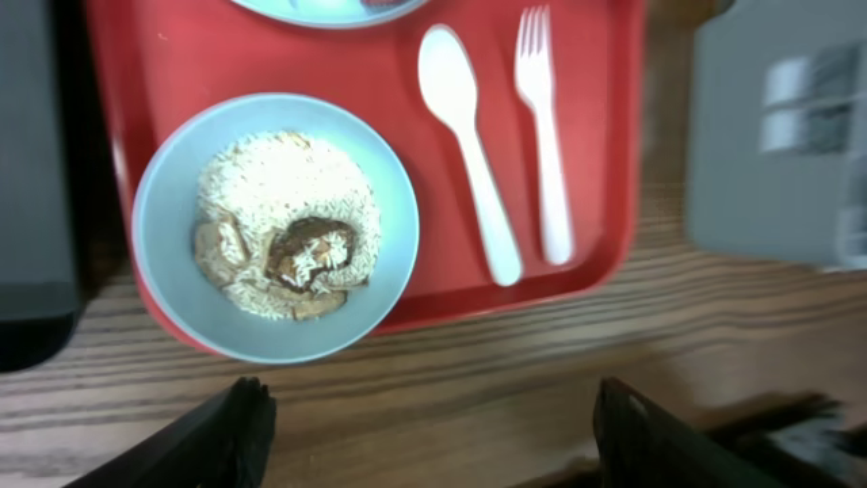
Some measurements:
**If the robot grabbed at the view's centre and missed the pale blue plate at (248, 338), on which side of the pale blue plate at (248, 338) did that attempt land, right or left?
A. left
B. right**
B.

**If you cut the picture in two and binned the half with the pale blue plate at (248, 338), which half, left or right, did you bin?
A. left
B. right**
A.

**Poking the red tray at (191, 53) so it moves away from the image's vertical centre line: right or left side?
A. left
B. right**
B.

